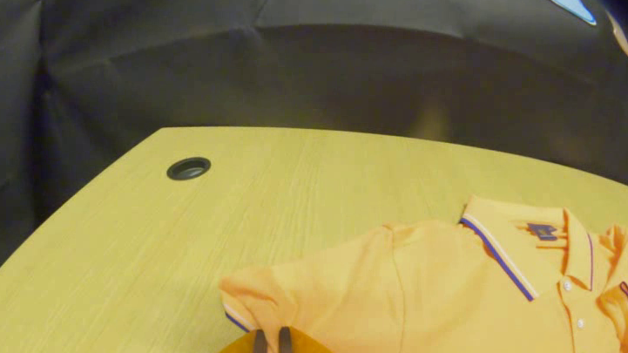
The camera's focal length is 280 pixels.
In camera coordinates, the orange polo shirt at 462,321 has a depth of 139 mm.
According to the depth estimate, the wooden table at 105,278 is 151 mm from the camera.
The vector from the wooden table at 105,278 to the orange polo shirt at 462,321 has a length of 256 mm.
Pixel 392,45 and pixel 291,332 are 398 mm apart.
